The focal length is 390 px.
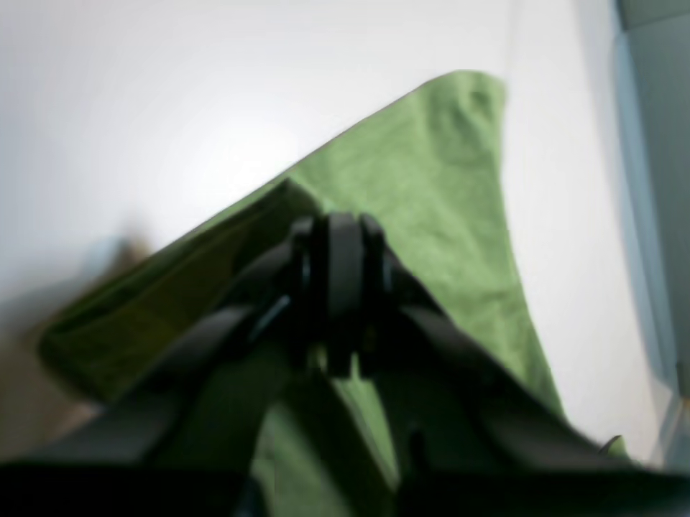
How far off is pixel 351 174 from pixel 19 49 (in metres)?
0.144

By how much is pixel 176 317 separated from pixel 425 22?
23.0 centimetres

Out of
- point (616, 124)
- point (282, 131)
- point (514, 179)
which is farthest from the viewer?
point (616, 124)

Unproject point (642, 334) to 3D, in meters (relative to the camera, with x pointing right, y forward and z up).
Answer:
(0.387, 0.519, -0.099)

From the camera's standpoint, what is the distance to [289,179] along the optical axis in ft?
0.597

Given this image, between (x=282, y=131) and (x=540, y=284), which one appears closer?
(x=282, y=131)

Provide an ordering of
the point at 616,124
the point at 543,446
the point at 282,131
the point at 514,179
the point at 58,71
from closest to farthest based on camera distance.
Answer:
the point at 543,446 → the point at 58,71 → the point at 282,131 → the point at 514,179 → the point at 616,124

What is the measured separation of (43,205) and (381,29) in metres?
0.194

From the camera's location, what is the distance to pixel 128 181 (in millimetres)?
144

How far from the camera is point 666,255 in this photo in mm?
553

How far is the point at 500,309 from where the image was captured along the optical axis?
0.977 feet

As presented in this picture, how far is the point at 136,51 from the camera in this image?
14.6 cm

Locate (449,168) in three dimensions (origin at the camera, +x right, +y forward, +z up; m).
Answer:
(0.069, 0.264, 0.060)

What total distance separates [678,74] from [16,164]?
0.586 metres

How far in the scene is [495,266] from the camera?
0.293m

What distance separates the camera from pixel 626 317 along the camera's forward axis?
1.572 feet

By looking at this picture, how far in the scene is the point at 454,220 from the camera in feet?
0.870

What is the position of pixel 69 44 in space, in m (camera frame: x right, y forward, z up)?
(-0.097, 0.132, 0.075)

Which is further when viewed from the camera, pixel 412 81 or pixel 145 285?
pixel 412 81

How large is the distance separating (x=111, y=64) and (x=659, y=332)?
2.307 feet

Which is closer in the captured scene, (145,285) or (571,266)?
(145,285)

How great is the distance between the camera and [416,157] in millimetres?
245

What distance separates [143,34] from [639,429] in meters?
0.638
